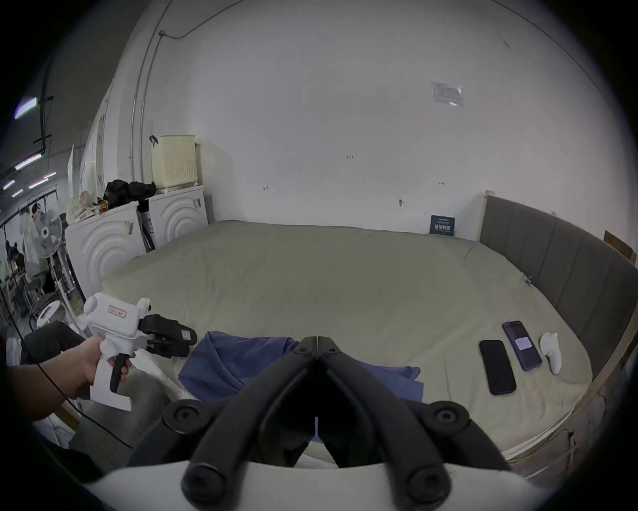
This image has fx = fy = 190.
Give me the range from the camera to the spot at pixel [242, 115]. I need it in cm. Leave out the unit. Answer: 114.8
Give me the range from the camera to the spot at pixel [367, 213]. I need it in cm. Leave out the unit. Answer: 121.2
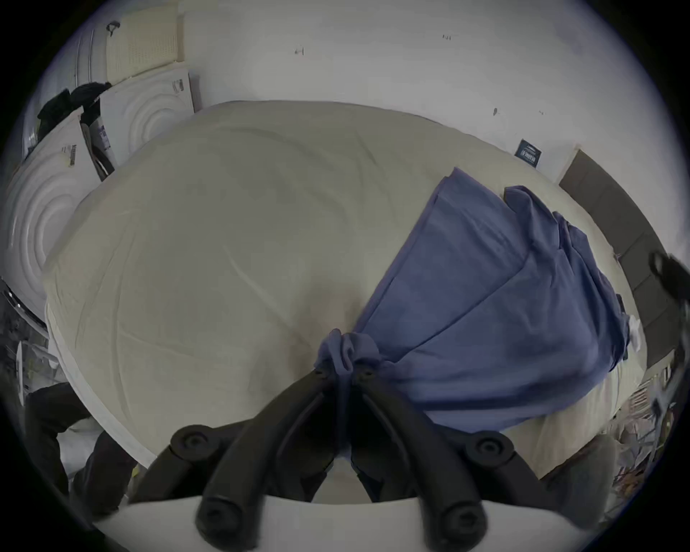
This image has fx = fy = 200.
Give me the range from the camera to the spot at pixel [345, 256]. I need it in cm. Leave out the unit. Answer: 18.0
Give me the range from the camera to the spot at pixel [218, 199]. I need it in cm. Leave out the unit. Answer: 20.8
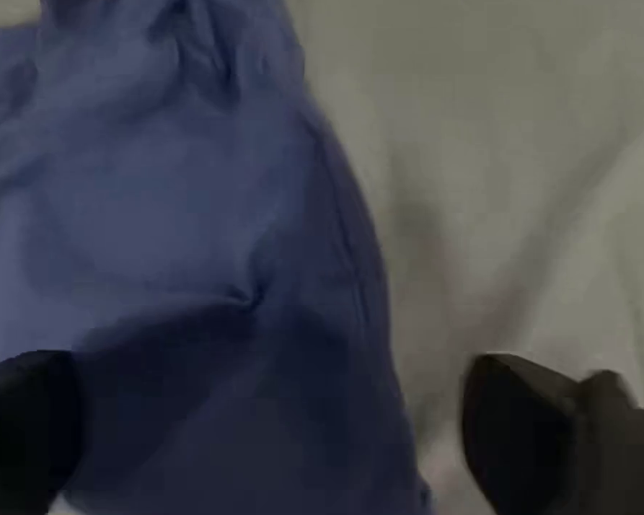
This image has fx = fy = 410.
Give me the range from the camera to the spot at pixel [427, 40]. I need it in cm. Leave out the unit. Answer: 20.4
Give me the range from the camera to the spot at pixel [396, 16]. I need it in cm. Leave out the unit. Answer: 21.6
